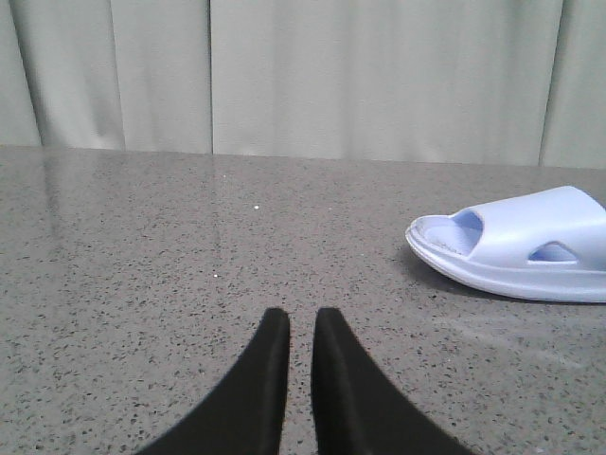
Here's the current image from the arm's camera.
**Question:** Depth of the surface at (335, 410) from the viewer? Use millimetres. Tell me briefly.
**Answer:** From the viewpoint of this photo, the surface at (335, 410) is 76 millimetres away.

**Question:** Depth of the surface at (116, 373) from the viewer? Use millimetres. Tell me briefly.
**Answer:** From the viewpoint of this photo, the surface at (116, 373) is 240 millimetres away.

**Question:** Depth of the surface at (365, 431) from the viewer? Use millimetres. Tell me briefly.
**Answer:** From the viewpoint of this photo, the surface at (365, 431) is 66 millimetres away.

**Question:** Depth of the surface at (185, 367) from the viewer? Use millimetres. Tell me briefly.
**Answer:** From the viewpoint of this photo, the surface at (185, 367) is 246 millimetres away.

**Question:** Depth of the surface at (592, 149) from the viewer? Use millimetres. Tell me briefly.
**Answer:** From the viewpoint of this photo, the surface at (592, 149) is 618 millimetres away.

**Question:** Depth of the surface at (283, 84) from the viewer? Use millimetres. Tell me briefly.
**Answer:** From the viewpoint of this photo, the surface at (283, 84) is 598 millimetres away.

